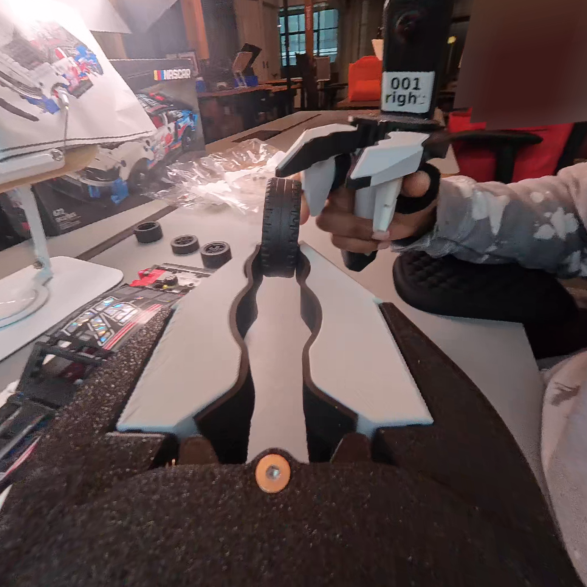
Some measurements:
Along the viewing direction, how far away is pixel (514, 431)?
A) 155 millimeters
B) 233 millimeters
B)
Which one is farther, camera-wise: pixel (240, 456) or pixel (427, 306)?
A) pixel (427, 306)
B) pixel (240, 456)
A)
From this vantage point, how far off is pixel (484, 524)?
A) 27 millimeters
B) 8 millimeters
C) 15 millimeters
D) 49 millimeters
D)
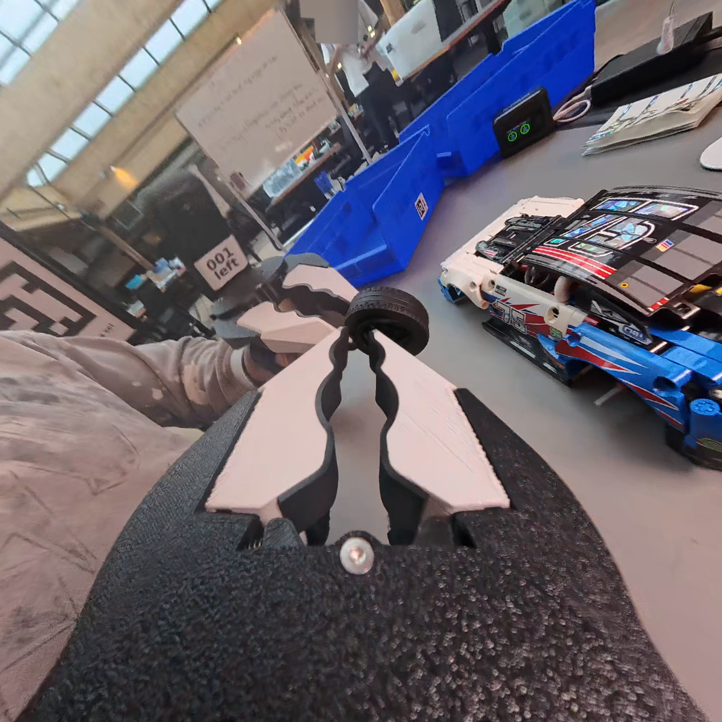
Along the viewing direction, how far away is pixel (38, 81)?
A) 1410 millimeters
B) 3683 millimeters
C) 2279 millimeters
D) 5952 millimeters
B)
Which one is farther, camera-wise: pixel (22, 539) or pixel (263, 379)?
A) pixel (22, 539)
B) pixel (263, 379)
B)
From this vantage point, how far off is pixel (21, 215)?
A) 2330 millimeters
B) 4573 millimeters
B)
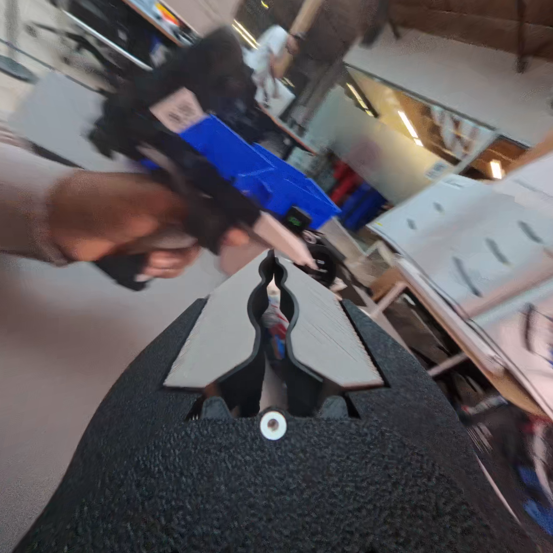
Along the viewing direction, how far away is pixel (534, 65)?
A) 766 millimeters
B) 1497 millimeters
C) 2924 millimeters
C)
Which one is farther, camera-wise: pixel (359, 340) or pixel (157, 139)?
A) pixel (157, 139)
B) pixel (359, 340)
A)
From this vantage point, how far off is pixel (136, 399)?
A) 31 millimeters
B) 60 millimeters
C) 118 millimeters
B)
